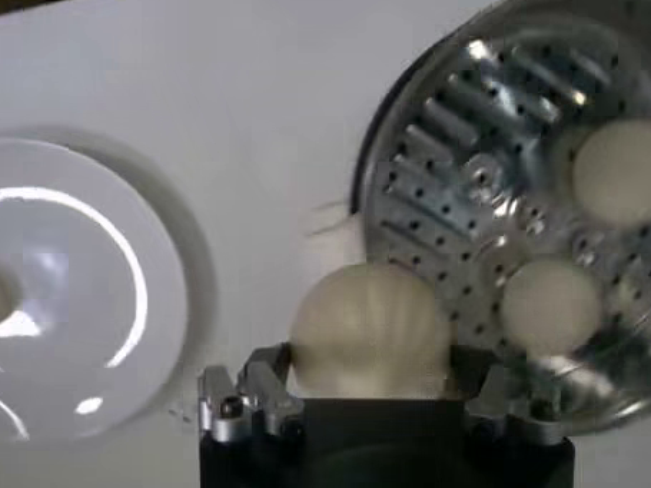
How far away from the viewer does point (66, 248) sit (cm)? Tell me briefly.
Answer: The camera sees point (66, 248) at a depth of 50.0 centimeters.
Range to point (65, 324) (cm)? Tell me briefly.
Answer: Looking through the camera, point (65, 324) is about 51.9 centimeters away.
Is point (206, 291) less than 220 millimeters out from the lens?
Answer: no
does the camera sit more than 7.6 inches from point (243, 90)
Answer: yes
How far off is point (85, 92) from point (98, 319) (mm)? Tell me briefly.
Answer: As the crow flies, point (98, 319) to point (85, 92) is 236 millimeters.
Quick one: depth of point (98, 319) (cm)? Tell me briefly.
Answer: In camera coordinates, point (98, 319) has a depth of 51.8 centimeters.
